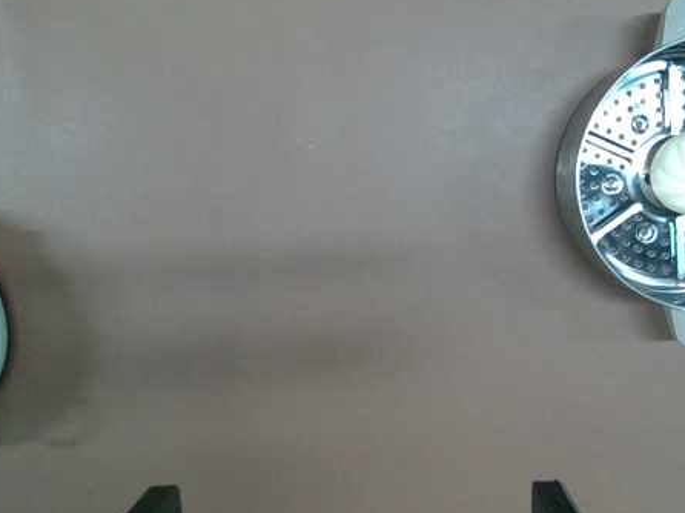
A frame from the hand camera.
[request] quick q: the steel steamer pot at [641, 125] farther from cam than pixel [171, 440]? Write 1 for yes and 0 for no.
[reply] 0
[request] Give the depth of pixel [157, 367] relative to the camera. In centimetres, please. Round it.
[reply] 65
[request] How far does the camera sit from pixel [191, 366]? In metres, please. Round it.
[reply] 0.64
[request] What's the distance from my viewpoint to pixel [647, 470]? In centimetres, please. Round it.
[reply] 60
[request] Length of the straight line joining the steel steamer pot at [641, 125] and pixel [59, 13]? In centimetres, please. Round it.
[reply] 58
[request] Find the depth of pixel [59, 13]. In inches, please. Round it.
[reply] 24
